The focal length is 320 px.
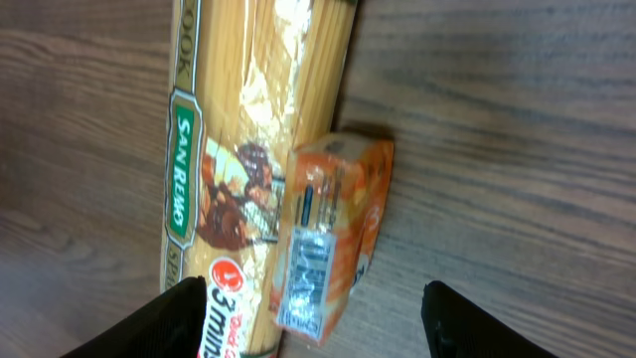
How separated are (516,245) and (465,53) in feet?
0.264

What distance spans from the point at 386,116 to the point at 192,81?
0.282 ft

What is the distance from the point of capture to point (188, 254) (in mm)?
166

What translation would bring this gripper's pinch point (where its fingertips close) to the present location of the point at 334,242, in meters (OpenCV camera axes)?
(0.007, -0.013, 0.013)

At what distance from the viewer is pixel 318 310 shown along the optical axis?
0.381ft

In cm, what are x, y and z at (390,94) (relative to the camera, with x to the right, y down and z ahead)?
(3.2, -3.5, 13.8)

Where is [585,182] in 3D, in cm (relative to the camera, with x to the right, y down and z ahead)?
(10.0, 0.2, 11.8)

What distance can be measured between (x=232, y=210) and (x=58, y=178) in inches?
8.09

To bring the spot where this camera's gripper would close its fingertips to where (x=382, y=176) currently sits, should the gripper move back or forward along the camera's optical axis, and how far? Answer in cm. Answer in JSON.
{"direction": "forward", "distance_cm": 3.3}

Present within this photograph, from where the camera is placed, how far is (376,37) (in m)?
0.135

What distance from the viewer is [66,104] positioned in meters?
0.232

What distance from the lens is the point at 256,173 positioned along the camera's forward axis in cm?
13.8

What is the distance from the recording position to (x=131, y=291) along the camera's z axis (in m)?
0.256

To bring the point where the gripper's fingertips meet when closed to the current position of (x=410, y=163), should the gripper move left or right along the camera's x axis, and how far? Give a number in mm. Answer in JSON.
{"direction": "right", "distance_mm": 42}

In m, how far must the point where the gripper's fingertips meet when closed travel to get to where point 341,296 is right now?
0.027

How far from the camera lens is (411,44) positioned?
13.0 centimetres

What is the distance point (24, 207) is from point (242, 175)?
0.284m

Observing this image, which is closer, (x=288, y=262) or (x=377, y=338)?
(x=288, y=262)

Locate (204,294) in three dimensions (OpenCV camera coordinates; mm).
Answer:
(-34, 36, 98)

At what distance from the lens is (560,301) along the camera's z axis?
0.429 ft

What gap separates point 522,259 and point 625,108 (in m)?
0.065

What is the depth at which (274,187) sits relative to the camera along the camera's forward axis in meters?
0.139

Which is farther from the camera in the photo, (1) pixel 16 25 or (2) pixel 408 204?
(1) pixel 16 25

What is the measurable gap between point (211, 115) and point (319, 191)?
65 millimetres

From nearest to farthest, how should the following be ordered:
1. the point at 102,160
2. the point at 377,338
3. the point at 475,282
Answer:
the point at 475,282, the point at 377,338, the point at 102,160

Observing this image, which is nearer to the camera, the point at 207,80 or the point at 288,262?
the point at 288,262

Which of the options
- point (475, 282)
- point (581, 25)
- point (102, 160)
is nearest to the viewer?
point (581, 25)
